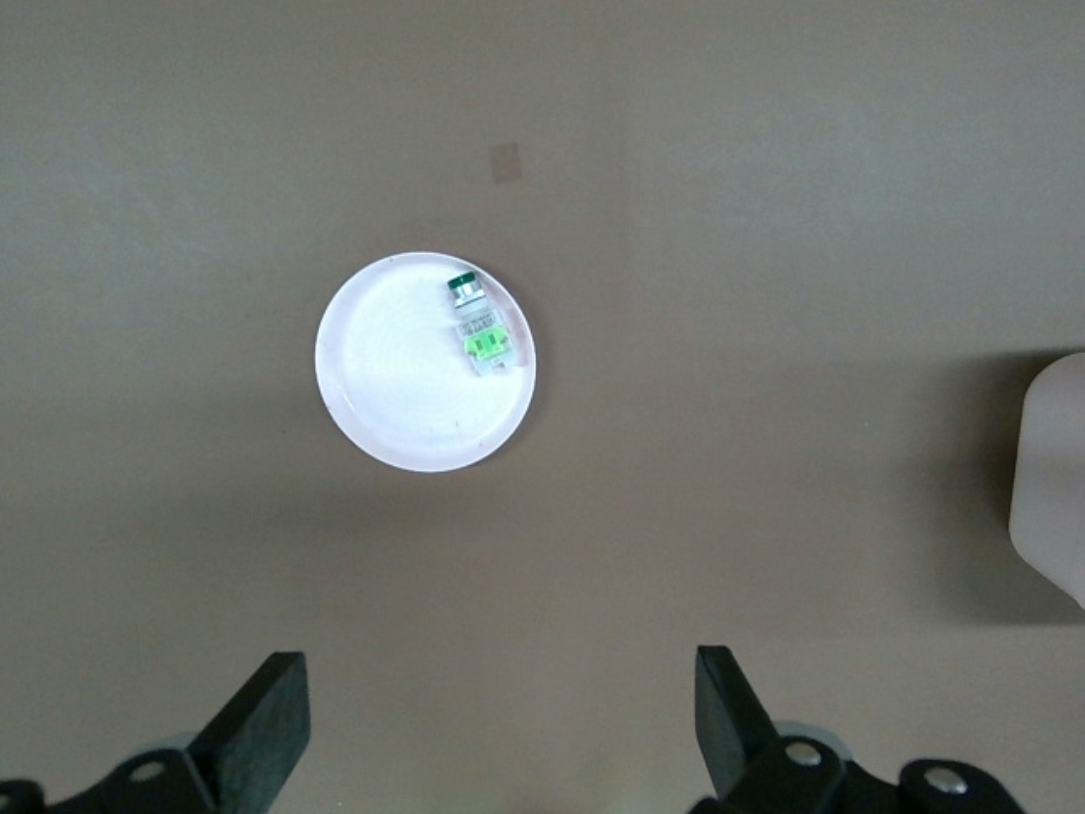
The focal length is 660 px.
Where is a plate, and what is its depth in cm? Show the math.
Location: (404, 394)
Edges: (316, 362), (534, 362)
Size in pixels = 534 - 316 = 218 px
Real size ≈ 18.4 cm
Distance from the camera = focal length × real size / size in pixels = 660 × 18.4 / 218 = 55.7 cm
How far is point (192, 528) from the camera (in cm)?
59.8
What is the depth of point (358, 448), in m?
0.579
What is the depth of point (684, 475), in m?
0.578
